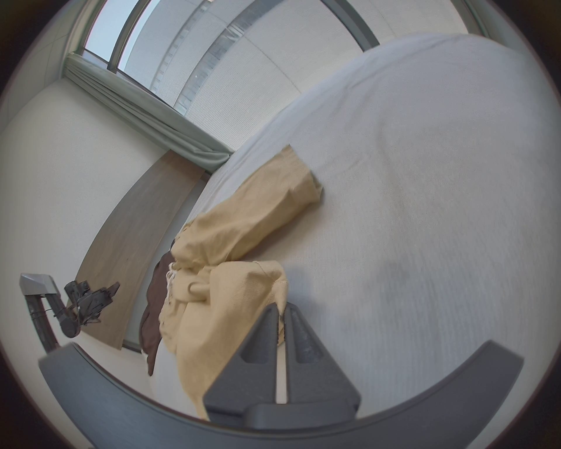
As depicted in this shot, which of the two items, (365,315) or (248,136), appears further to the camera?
(248,136)

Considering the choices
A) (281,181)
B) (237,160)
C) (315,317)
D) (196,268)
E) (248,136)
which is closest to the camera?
(315,317)

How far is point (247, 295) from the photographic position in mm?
89

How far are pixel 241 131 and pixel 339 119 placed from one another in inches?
44.26

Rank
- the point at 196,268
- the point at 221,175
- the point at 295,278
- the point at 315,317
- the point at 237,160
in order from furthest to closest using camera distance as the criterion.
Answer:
the point at 221,175 → the point at 237,160 → the point at 196,268 → the point at 295,278 → the point at 315,317

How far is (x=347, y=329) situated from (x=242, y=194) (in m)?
0.270

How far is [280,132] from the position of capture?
0.436m

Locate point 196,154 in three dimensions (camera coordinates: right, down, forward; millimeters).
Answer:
(-671, -577, 1068)

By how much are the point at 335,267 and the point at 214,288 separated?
9.8 cm

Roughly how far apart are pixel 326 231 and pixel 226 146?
1291 mm

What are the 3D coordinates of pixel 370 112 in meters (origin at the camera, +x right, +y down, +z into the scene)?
(0.130, -0.162, 0.165)

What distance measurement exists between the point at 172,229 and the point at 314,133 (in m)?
1.086

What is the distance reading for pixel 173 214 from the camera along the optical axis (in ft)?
3.162

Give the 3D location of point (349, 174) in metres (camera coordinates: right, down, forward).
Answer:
(0.070, -0.051, 0.137)

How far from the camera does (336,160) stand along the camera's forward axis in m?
0.163

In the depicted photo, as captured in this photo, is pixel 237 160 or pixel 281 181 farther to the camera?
pixel 237 160

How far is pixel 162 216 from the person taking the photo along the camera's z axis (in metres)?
0.896

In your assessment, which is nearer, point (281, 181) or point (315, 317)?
point (315, 317)

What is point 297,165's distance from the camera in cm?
21.0

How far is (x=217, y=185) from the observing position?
719 mm

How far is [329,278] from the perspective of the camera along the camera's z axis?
10.3cm

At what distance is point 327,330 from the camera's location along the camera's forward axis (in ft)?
0.274

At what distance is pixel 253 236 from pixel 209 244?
9.3 cm
